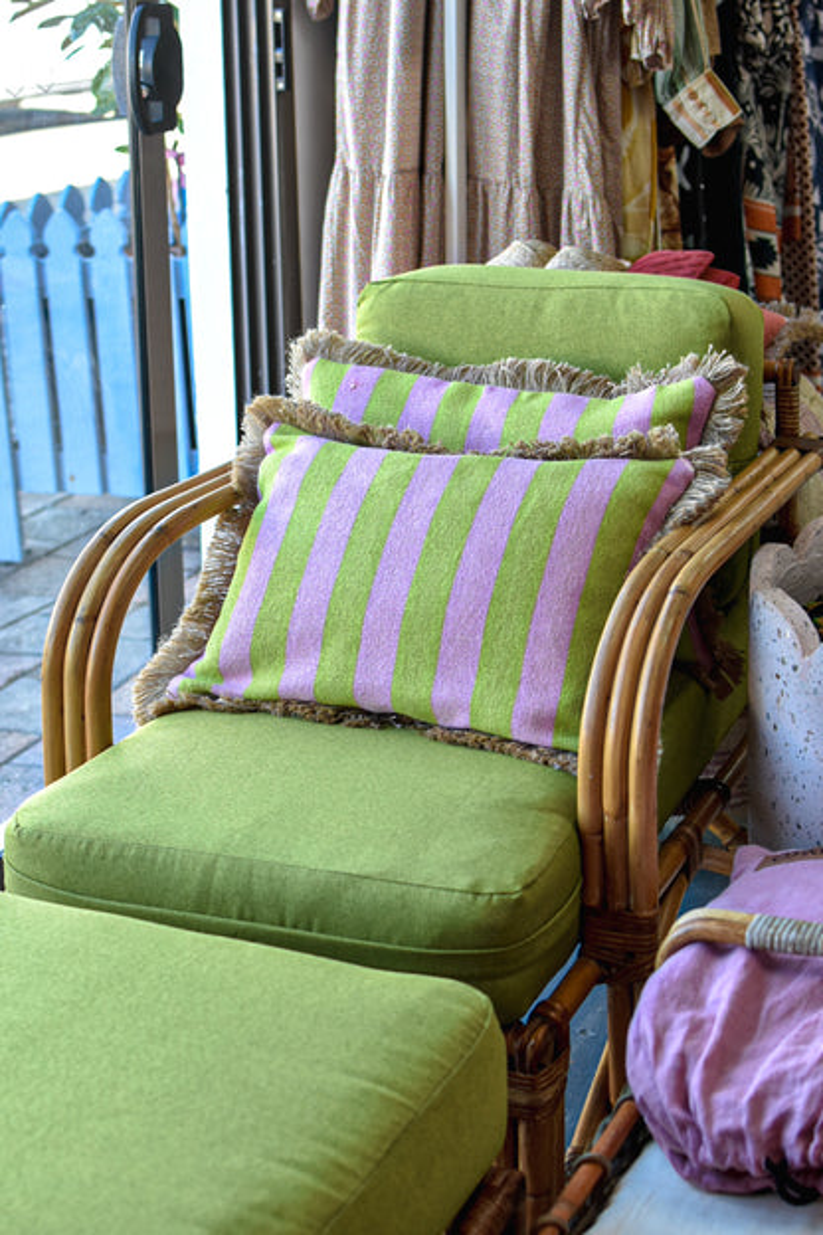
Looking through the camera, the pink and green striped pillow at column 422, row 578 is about 213.0 cm away.
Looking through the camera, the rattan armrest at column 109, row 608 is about 215.9 cm away.
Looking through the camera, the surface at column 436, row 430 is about 227.6 cm away.
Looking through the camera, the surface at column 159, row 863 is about 196.3 cm away.
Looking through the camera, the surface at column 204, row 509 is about 227.8 cm away.
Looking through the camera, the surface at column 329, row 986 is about 174.5 cm away.
